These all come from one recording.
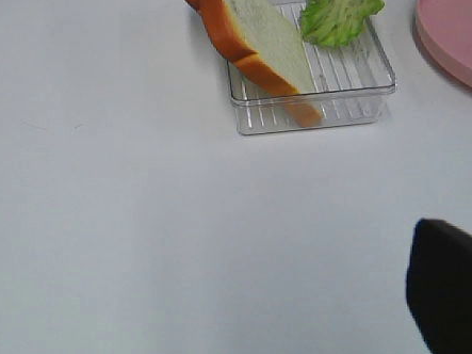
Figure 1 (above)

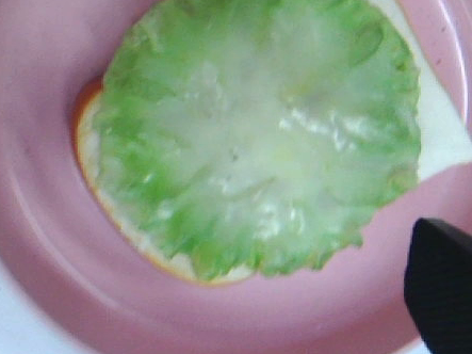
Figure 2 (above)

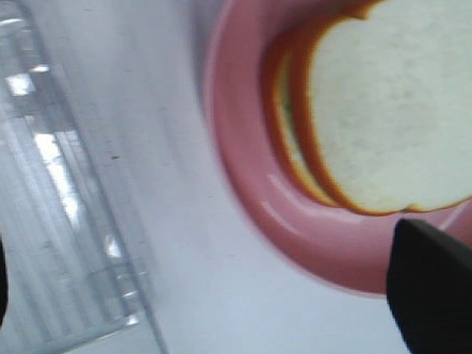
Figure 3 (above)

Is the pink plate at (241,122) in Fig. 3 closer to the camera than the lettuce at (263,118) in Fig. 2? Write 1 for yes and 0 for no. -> 0
